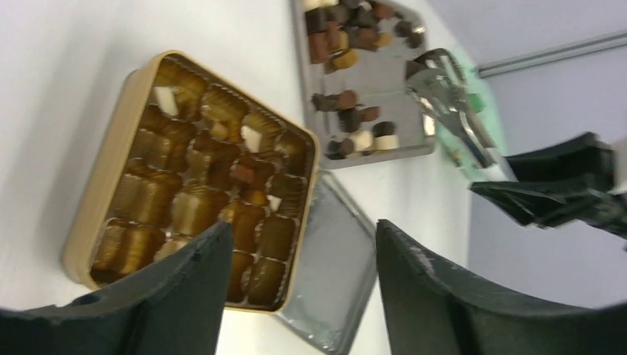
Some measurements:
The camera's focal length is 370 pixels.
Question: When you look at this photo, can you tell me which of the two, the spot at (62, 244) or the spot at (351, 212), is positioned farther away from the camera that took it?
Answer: The spot at (351, 212).

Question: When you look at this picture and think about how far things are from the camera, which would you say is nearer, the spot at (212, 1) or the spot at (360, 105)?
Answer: The spot at (212, 1).

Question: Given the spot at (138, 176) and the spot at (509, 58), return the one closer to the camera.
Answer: The spot at (138, 176).

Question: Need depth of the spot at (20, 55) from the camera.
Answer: 24.5 cm.

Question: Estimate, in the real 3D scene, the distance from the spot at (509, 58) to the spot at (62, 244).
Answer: 100.2 cm.

